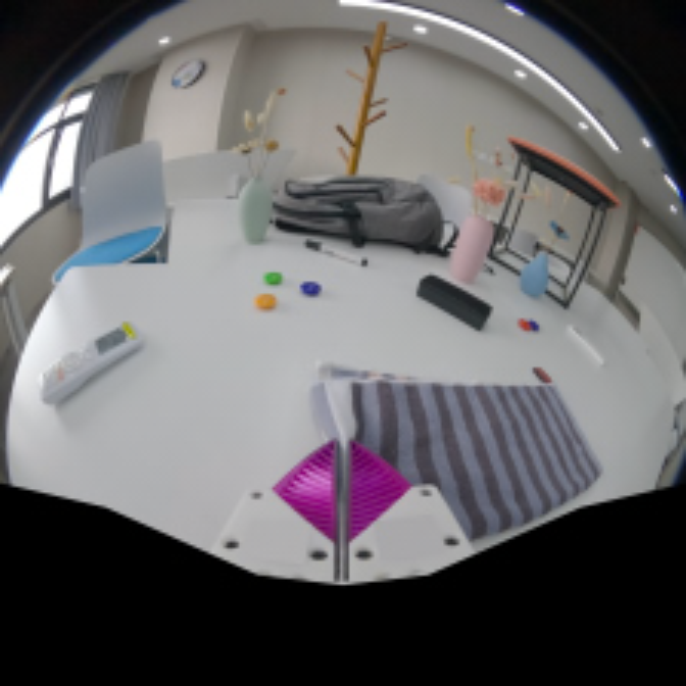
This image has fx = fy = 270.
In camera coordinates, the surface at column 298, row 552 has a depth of 6 cm.
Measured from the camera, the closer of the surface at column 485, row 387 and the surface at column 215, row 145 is the surface at column 485, row 387.
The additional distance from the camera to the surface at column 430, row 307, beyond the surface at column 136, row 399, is 23 cm.
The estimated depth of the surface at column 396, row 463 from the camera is 19 cm.
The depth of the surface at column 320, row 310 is 36 cm.
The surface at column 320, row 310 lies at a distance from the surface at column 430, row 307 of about 19 cm.
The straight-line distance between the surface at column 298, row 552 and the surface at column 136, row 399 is 23 cm.
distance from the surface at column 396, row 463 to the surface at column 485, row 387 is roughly 15 cm
